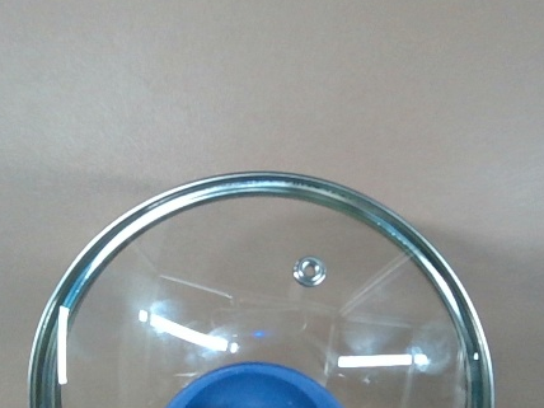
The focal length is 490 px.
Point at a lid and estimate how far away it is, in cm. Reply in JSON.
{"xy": [263, 270], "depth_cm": 32.3}
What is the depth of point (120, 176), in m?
0.330
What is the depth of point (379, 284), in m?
0.323
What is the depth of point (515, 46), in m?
0.317
